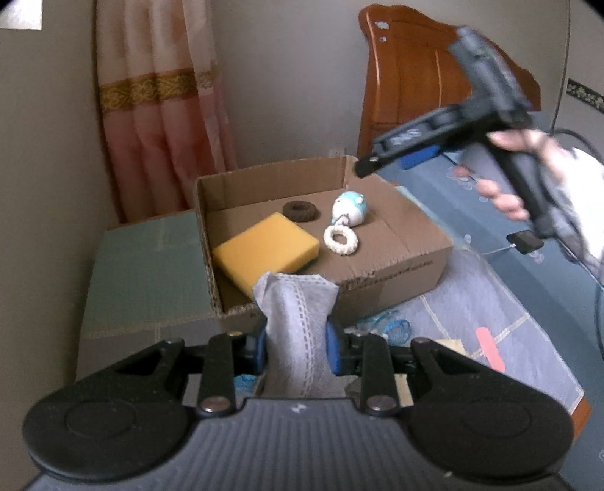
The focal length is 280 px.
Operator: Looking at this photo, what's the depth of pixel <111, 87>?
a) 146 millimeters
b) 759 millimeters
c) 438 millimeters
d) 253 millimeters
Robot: c
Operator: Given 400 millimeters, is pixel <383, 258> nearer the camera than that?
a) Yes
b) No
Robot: a
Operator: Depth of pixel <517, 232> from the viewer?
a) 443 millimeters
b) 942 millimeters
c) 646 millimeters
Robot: c
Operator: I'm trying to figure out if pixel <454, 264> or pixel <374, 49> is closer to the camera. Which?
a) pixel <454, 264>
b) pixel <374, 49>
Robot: a
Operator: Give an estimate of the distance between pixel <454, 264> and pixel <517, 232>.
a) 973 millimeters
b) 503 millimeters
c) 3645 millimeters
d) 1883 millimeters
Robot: b
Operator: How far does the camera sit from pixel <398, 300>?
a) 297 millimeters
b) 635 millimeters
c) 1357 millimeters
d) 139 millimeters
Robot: a
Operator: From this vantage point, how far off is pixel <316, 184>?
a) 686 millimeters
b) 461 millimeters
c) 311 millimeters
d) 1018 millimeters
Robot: b
